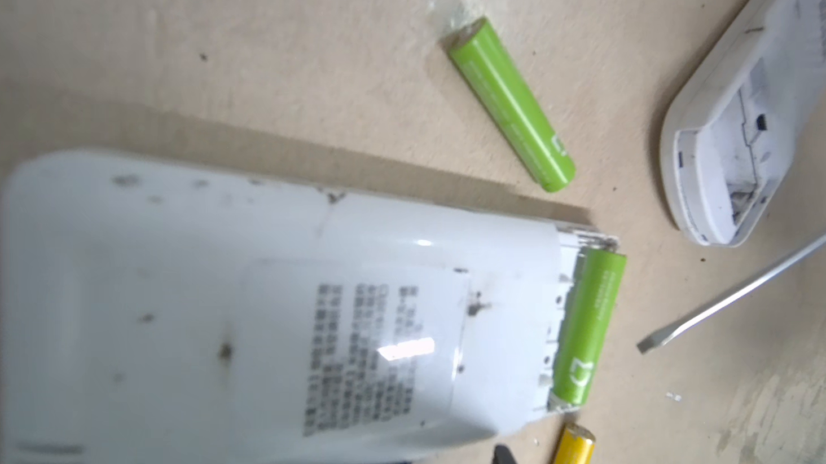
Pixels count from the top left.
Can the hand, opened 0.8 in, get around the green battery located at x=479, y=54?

Yes.

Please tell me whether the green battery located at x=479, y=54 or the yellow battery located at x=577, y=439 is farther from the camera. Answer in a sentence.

Of the green battery located at x=479, y=54 and the yellow battery located at x=577, y=439, the one farther from the camera is the yellow battery.

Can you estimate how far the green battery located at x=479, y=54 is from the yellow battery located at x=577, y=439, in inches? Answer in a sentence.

Measured in 3D, the distance from the yellow battery located at x=577, y=439 to the green battery located at x=479, y=54 is 4.5 in.

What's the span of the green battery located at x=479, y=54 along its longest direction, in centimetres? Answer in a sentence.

The longest measurement of the green battery located at x=479, y=54 is around 4.3 cm.

